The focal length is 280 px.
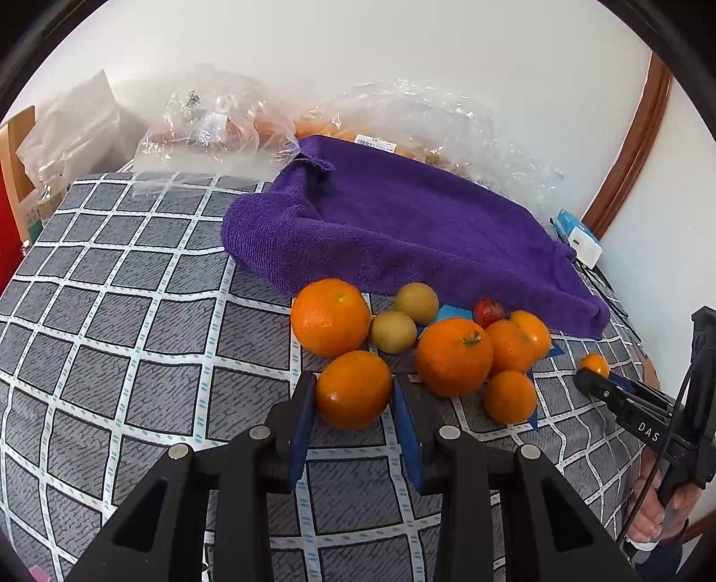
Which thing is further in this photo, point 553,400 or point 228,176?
point 228,176

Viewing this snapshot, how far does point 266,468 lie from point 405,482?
0.221 ft

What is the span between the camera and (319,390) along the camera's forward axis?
0.346ft

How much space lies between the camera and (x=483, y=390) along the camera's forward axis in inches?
5.67

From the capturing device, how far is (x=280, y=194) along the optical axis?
14.4cm

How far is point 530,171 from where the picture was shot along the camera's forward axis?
0.371 meters

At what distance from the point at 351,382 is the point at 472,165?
0.406 m

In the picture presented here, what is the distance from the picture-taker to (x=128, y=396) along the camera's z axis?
8.9 cm

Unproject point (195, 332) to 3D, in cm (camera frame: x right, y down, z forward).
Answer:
(-7.8, 1.1, 12.0)

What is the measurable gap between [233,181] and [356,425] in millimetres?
222

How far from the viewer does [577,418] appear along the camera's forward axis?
15.2cm

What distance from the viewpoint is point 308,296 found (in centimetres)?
12.6

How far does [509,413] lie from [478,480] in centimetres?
8.7

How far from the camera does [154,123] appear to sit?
0.176 m

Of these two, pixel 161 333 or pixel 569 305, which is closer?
pixel 161 333

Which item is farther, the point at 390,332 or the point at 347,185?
the point at 347,185

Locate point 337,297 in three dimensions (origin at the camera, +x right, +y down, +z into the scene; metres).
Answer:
(-0.008, -0.006, 0.127)
